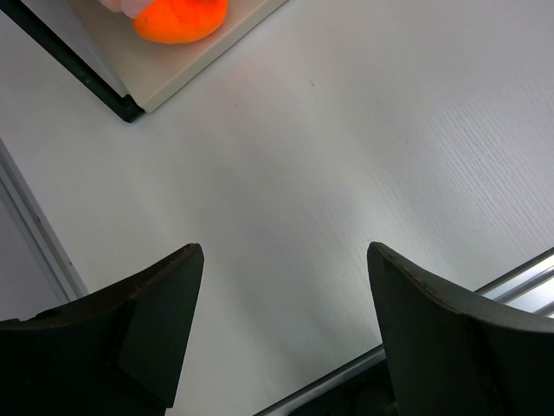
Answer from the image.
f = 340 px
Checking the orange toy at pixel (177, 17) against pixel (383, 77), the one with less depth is the orange toy at pixel (177, 17).
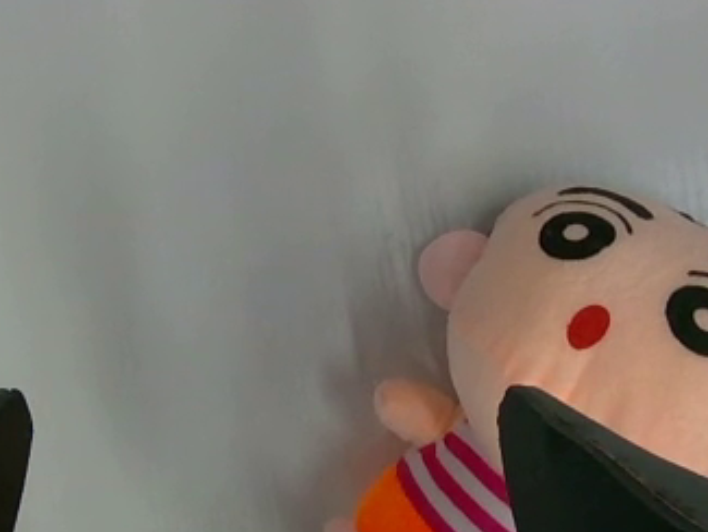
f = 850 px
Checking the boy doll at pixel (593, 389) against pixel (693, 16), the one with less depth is the boy doll at pixel (593, 389).
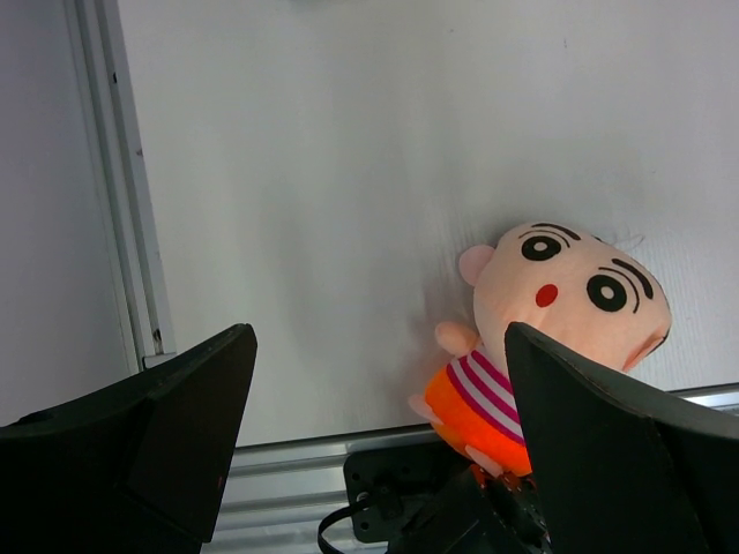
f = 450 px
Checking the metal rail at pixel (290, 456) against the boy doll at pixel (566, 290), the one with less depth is the boy doll.
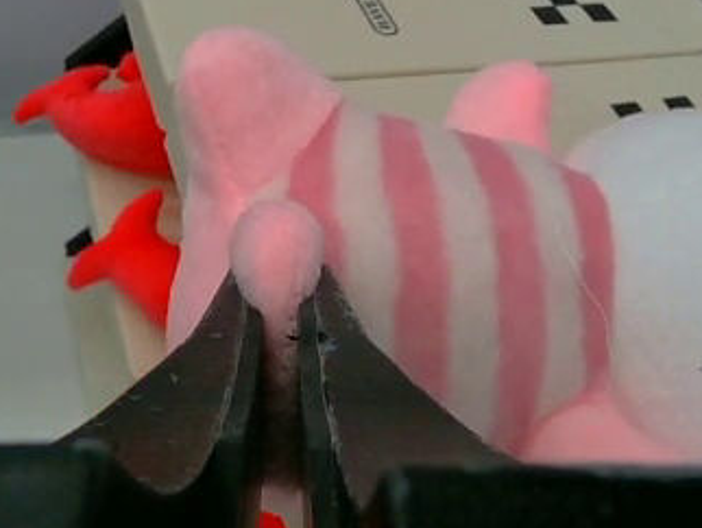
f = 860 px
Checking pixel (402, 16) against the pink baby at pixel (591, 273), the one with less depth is the pink baby at pixel (591, 273).
